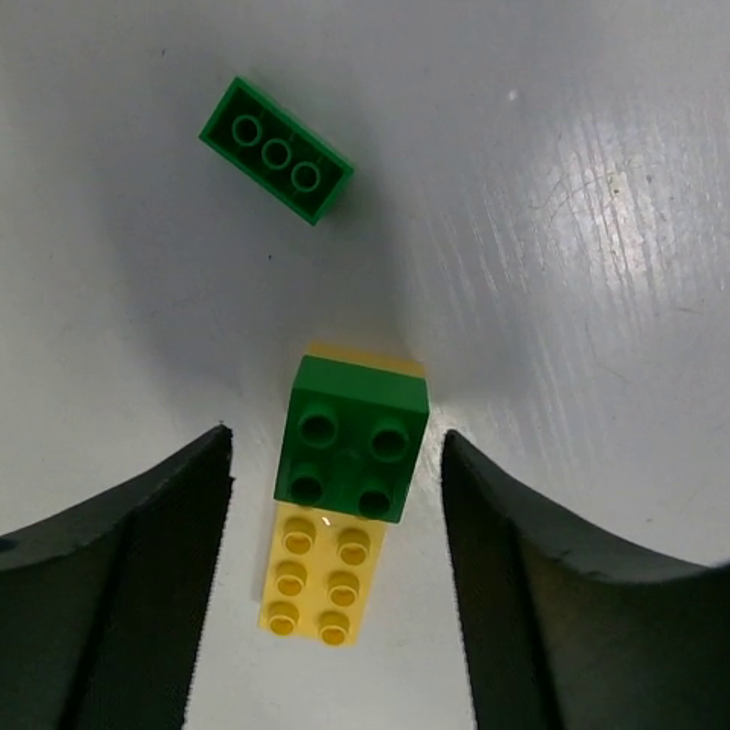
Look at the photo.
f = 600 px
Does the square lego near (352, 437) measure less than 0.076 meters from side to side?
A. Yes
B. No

A. Yes

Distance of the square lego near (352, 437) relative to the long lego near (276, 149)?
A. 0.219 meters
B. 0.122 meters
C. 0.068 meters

C. 0.068 meters

